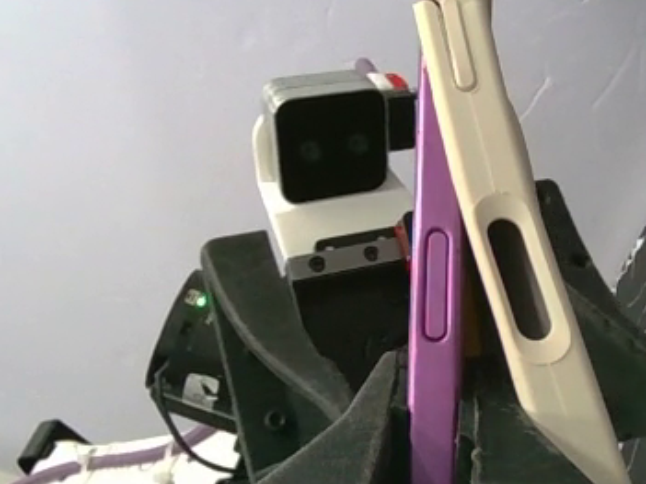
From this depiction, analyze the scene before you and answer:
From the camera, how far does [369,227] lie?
28.2cm

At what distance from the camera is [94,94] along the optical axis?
736 millimetres

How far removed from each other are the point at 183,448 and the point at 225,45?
0.395 meters

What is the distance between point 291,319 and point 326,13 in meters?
0.517

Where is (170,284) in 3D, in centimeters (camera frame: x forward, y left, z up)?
(75.9, 13.2, -3.9)

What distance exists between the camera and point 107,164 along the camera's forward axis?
2.446 feet

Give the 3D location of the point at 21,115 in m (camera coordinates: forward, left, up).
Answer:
(0.742, 0.248, 0.106)

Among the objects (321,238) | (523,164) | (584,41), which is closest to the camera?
(523,164)

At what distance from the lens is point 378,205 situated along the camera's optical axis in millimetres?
296

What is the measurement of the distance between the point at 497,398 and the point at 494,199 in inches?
1.14

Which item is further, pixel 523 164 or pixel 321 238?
pixel 321 238

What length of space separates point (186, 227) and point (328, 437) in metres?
0.662

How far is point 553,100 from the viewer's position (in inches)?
28.13

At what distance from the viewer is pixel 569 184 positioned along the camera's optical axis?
72.8 cm

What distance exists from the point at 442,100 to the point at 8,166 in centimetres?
68.9

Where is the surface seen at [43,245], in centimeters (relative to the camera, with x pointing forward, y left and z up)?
(76.2, 23.9, -0.4)

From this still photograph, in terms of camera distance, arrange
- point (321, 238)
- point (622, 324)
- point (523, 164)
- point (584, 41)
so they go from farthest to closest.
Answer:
point (584, 41), point (321, 238), point (622, 324), point (523, 164)

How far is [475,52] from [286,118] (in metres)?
0.166

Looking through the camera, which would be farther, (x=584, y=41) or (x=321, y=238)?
(x=584, y=41)

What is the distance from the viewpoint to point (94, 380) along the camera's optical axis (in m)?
0.782

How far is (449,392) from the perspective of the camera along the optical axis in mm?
109

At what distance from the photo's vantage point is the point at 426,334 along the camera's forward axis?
0.372 ft

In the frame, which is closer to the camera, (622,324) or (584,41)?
(622,324)
